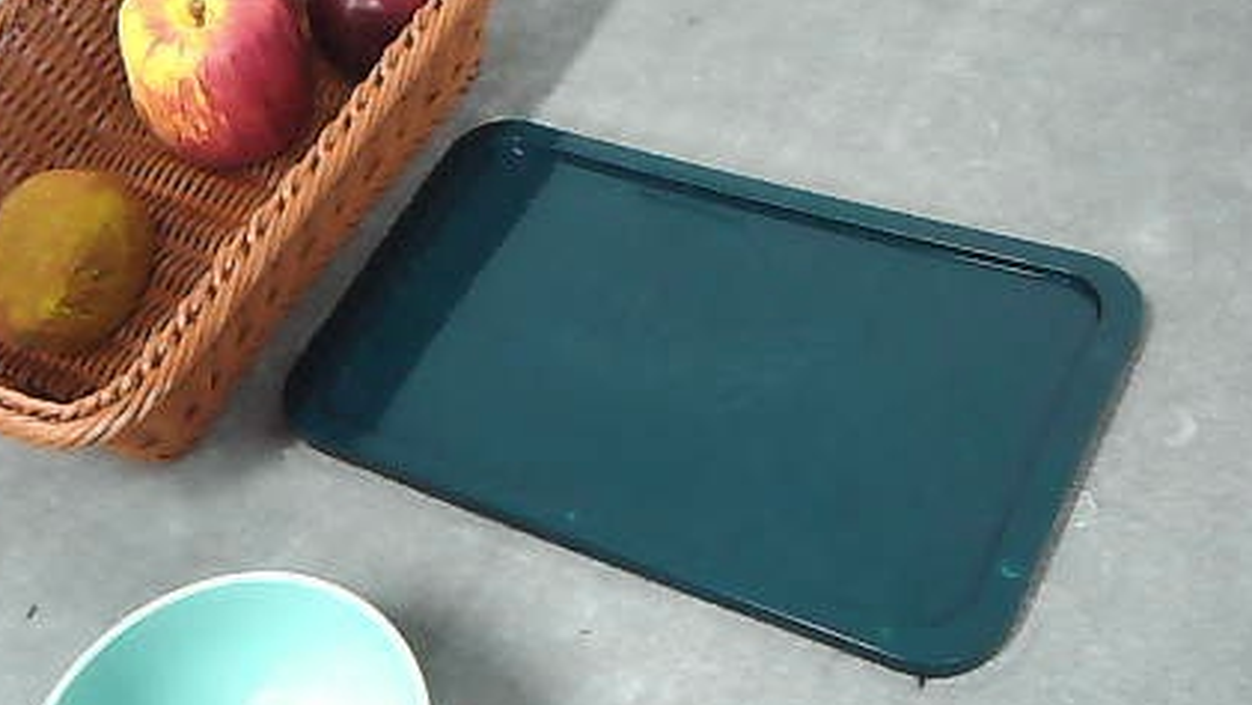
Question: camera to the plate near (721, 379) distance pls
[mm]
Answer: approximately 457 mm

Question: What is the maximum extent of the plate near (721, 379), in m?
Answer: approximately 0.269 m

